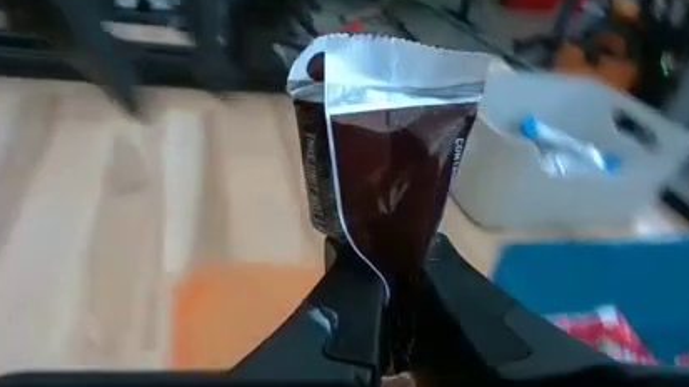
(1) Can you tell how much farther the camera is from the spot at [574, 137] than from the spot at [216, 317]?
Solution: 0.303m
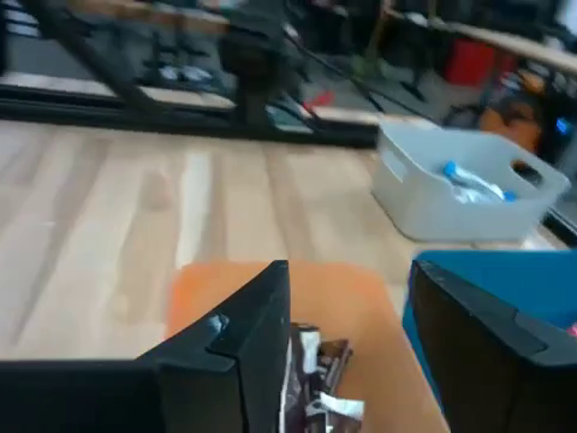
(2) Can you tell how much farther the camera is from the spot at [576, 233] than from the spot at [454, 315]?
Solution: 0.362m
